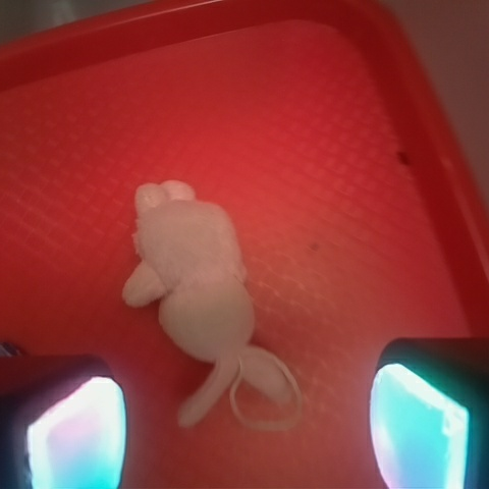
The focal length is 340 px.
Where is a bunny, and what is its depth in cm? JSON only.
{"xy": [193, 274], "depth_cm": 12.2}
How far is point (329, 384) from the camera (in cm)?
14.8
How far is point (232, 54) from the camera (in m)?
0.182
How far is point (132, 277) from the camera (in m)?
0.125
